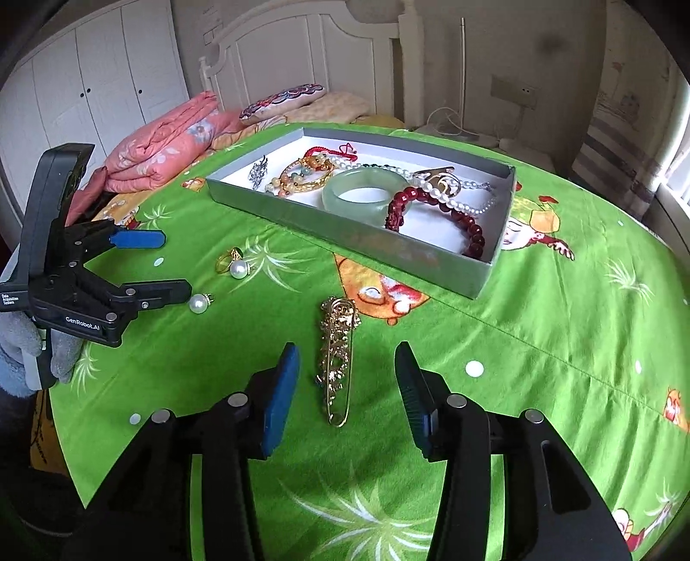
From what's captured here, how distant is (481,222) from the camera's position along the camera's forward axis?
199 mm

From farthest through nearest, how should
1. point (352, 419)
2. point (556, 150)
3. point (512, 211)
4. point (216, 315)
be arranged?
point (556, 150) → point (512, 211) → point (216, 315) → point (352, 419)

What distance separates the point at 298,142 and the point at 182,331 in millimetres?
303

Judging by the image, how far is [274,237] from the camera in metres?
0.21

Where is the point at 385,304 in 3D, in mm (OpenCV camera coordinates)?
(23, 12, 159)

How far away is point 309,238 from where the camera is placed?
0.21m

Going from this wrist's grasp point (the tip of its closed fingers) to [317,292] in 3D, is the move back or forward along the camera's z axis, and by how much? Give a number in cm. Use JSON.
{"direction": "forward", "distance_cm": 4.3}

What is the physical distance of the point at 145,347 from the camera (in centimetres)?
15.3

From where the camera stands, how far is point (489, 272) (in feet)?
0.44

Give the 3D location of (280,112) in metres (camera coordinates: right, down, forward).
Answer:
(-0.248, -0.643, 0.819)

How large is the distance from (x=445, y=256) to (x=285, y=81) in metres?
1.42

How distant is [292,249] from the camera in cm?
20.2

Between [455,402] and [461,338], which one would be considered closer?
[455,402]

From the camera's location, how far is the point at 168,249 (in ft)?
0.75

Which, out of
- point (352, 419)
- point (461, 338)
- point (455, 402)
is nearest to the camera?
point (455, 402)

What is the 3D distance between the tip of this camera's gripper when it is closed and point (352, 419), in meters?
0.03

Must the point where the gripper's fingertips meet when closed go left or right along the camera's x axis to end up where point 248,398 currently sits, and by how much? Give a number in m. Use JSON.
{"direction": "left", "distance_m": 0.033}

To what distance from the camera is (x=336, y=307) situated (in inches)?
6.05

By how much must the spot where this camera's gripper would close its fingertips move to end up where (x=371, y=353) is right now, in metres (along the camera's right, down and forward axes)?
(0.012, 0.000, 0.011)

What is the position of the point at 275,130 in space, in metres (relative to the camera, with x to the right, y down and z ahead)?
(-0.141, -0.305, 0.449)

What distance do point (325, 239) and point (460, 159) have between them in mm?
179

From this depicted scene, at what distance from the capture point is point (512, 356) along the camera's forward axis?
12.7 centimetres

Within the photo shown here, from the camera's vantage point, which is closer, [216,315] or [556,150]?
[216,315]

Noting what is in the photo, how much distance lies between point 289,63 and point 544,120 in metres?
1.17

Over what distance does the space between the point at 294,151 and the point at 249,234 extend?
0.18 meters

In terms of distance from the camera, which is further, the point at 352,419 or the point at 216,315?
the point at 216,315

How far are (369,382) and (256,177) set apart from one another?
26.2 cm
